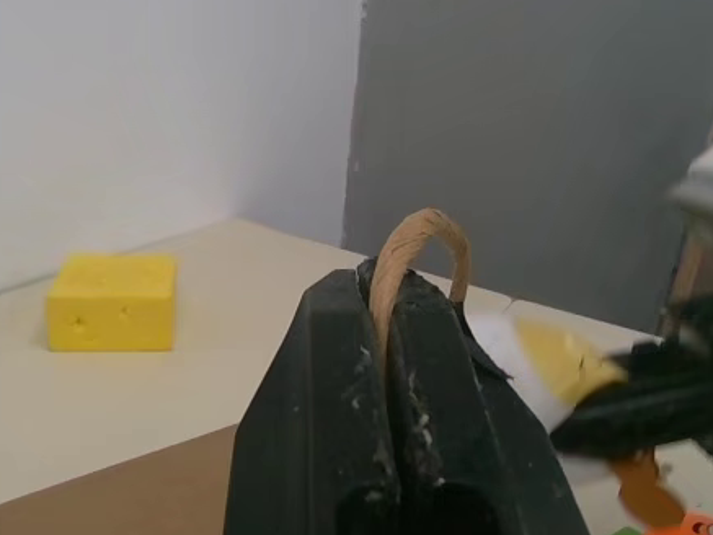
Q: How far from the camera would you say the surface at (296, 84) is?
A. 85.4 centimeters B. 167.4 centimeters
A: A
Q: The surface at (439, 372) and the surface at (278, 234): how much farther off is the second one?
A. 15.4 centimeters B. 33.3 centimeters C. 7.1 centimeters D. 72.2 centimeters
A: D
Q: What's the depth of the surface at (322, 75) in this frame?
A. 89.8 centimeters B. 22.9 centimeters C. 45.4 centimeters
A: A
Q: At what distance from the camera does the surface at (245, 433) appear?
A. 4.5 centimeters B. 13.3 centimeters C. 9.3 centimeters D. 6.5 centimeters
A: D
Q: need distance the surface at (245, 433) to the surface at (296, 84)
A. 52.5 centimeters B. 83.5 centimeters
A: B
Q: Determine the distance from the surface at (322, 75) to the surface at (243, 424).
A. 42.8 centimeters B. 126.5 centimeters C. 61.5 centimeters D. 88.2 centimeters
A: D
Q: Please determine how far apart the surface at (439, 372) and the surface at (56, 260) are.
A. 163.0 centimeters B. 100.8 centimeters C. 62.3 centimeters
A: C
